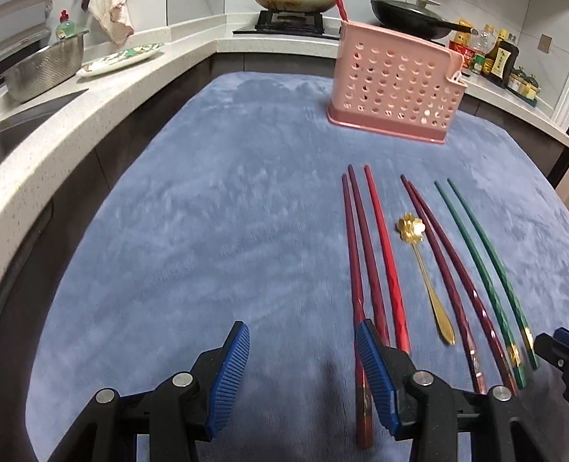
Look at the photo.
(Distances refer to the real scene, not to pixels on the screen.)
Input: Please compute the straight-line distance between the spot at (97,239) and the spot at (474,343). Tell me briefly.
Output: Just about 12.8 inches.
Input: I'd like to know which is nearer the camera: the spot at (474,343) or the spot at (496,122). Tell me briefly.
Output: Going with the spot at (474,343).
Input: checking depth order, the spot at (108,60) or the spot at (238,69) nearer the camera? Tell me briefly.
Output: The spot at (108,60) is closer to the camera.
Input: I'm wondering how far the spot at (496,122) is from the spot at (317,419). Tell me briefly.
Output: Around 39.1 inches.
